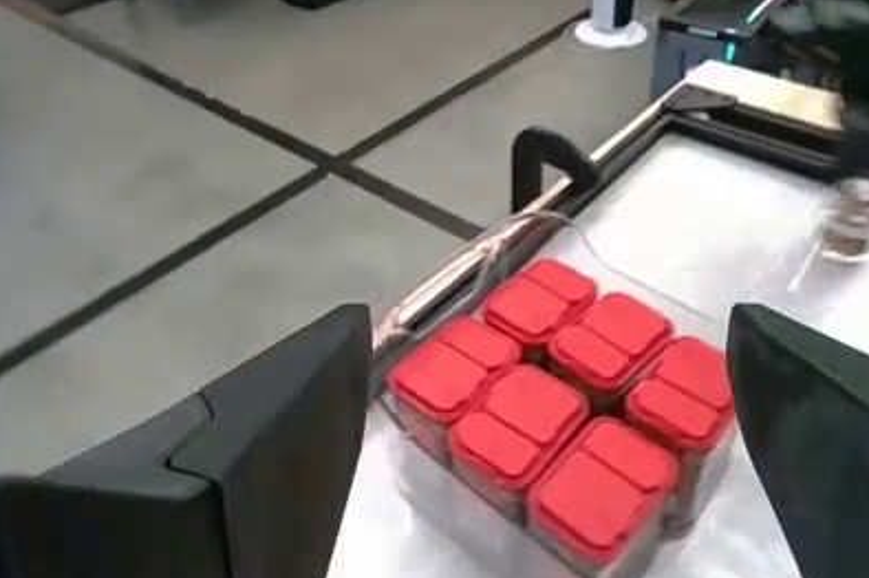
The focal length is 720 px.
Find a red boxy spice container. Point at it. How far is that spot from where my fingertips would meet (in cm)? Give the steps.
Where the fingertips would meet: at (558, 341), depth ≈ 11.0 cm
Red boxy spice container: at (515, 431), depth ≈ 34.8 cm
Forward = object depth - fingertip depth = 34.8 - 11.0 = 23.8 cm
Right of the fingertips ≈ 0.1 cm
Down from the fingertips ≈ 8.6 cm
Total distance = √(forward² + right² + down²) = √(23.8² + 0.1² + 8.6²) = 25.3 cm
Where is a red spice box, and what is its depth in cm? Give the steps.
Pixel: (603, 493)
Edge pixels: (565, 559), (657, 446)
Apparent span = √((657 - 565)² + (559 - 446)²) = 146 px
Actual span ≈ 6.7 cm
Depth = focal length × actual span / apparent span = 720 × 6.7 / 146 = 33.0 cm
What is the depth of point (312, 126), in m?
2.561
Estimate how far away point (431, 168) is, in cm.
232.1
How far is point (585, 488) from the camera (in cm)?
32.1
